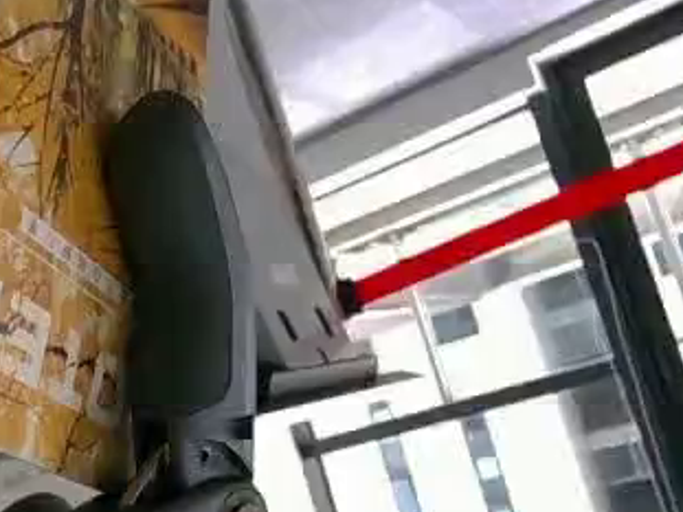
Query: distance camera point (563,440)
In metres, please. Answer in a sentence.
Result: Its depth is about 3.84 m.
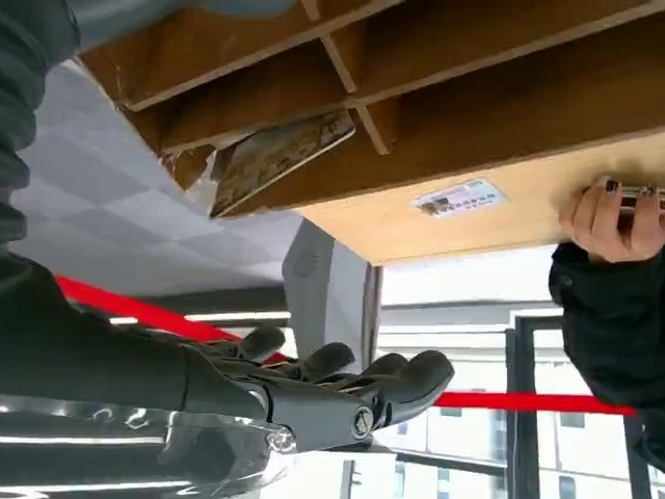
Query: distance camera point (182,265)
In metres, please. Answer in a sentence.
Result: Its depth is about 3.40 m.
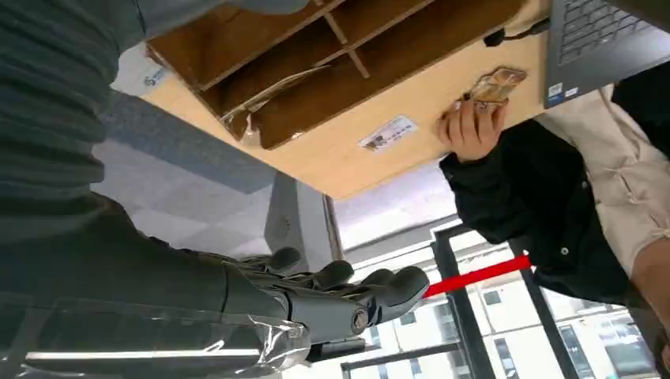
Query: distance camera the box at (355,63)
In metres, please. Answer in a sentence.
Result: Its depth is about 0.22 m.
